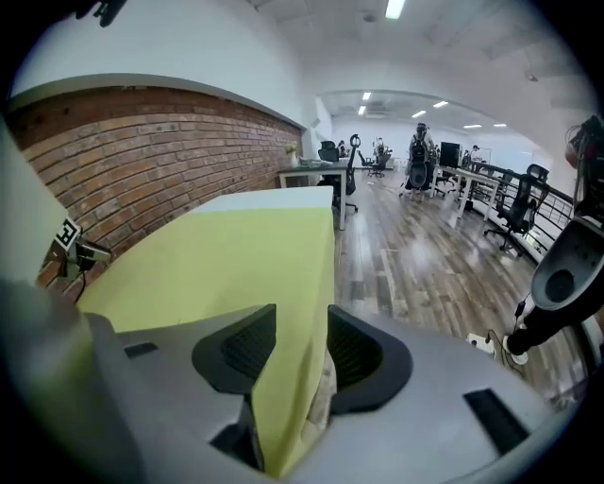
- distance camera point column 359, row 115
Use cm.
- 433.1 cm
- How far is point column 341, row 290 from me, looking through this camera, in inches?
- 39.4 in
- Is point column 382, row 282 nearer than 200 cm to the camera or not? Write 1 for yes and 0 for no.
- 1
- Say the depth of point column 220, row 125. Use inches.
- 30.6 in
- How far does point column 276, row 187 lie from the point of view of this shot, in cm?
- 168.0 cm
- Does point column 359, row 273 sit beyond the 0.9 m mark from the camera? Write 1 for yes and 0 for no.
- 1
